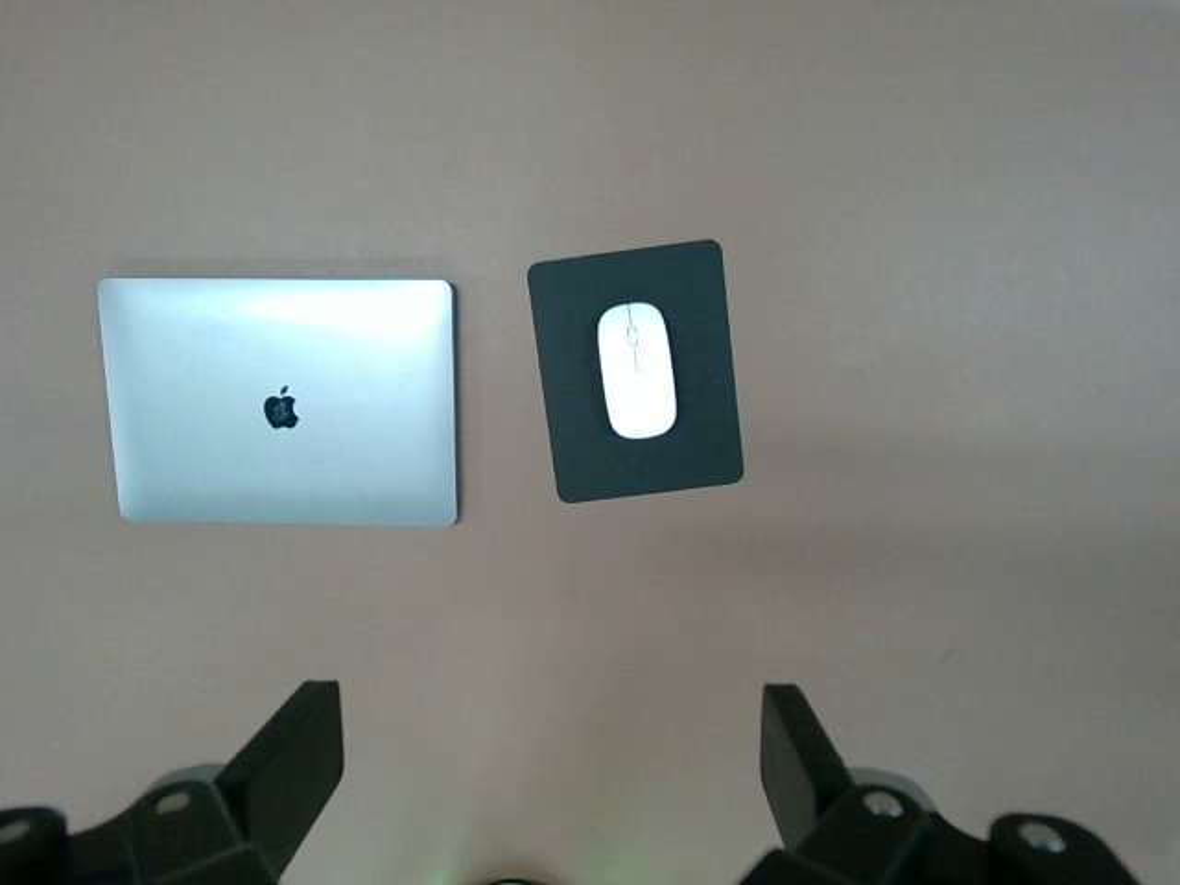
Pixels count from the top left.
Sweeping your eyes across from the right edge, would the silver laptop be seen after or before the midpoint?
After.
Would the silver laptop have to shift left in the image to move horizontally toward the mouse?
No.
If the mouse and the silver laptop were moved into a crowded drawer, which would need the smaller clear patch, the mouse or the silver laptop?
The mouse.
